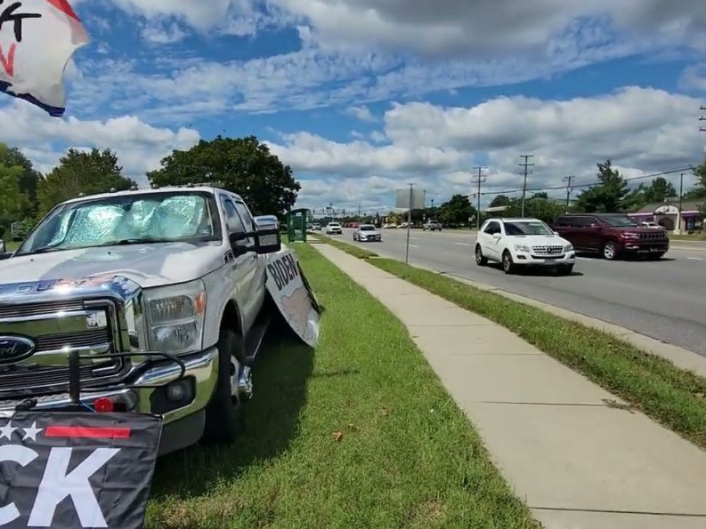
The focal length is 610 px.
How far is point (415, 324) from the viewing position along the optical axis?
30.4 ft

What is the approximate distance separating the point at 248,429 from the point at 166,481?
888 millimetres

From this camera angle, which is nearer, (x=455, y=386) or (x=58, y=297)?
(x=58, y=297)

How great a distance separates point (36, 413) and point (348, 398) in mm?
3088

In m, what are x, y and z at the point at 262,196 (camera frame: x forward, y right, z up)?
(72.06, -10.78, 8.02)

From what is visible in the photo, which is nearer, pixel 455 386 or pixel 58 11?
pixel 58 11

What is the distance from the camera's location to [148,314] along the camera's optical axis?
3.39 m

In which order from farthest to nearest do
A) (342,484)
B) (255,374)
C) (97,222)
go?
1. (255,374)
2. (97,222)
3. (342,484)

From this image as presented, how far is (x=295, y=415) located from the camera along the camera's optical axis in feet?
15.9

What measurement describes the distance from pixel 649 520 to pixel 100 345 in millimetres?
3077

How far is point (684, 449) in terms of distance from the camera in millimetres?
4350

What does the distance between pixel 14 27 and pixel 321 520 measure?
3.72 m

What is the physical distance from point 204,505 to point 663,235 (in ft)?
75.2

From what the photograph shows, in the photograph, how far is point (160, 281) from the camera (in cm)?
350

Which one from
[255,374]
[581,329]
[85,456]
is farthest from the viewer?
[581,329]

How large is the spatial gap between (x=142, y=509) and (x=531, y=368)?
5.00 meters

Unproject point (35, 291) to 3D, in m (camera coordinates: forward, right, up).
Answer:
(3.12, -1.67, -0.14)

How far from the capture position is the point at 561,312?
10772 mm

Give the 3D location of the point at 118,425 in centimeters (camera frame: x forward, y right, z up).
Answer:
(250, -98, -67)

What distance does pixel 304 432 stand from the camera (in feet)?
14.7

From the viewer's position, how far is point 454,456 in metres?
4.06

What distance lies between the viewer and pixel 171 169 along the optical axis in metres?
73.7

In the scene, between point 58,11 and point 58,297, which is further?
point 58,11
